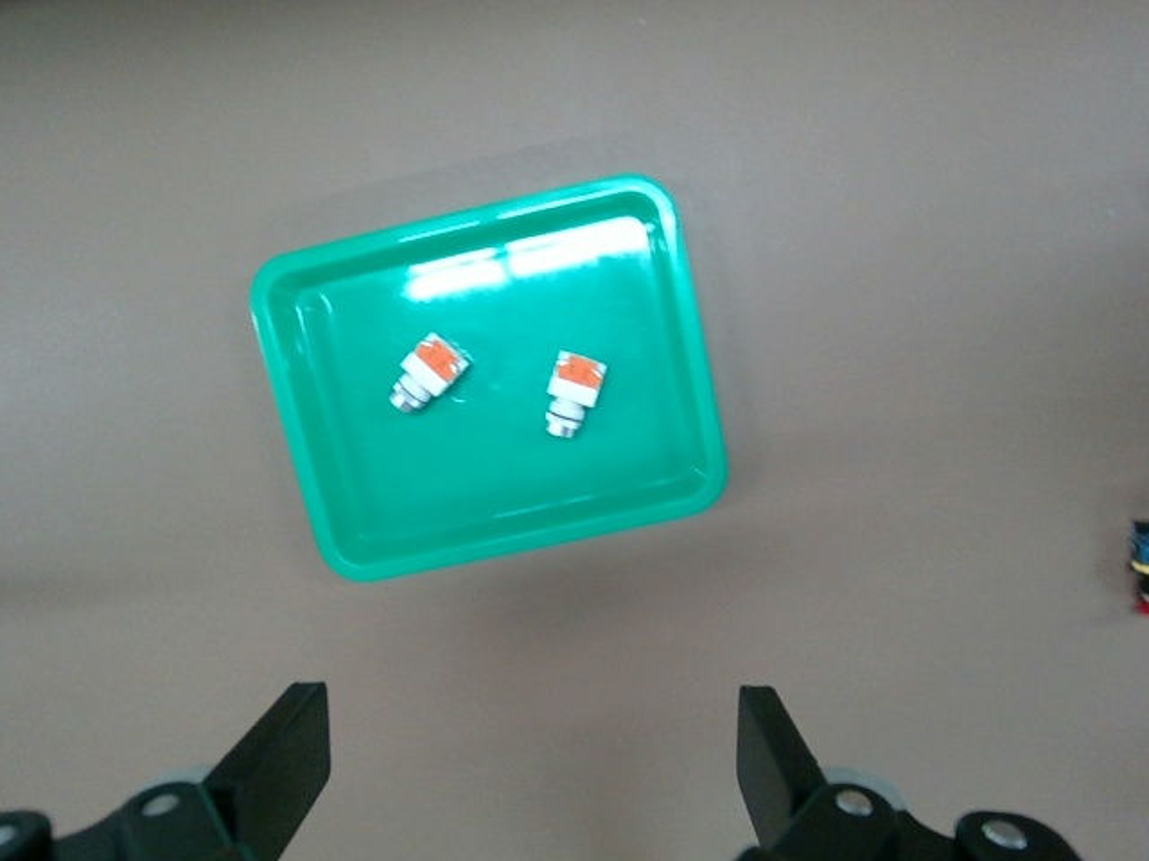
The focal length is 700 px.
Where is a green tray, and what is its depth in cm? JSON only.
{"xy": [580, 269], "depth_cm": 54.6}
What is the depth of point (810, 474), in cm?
56.8
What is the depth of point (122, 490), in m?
0.579
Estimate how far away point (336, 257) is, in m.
0.518
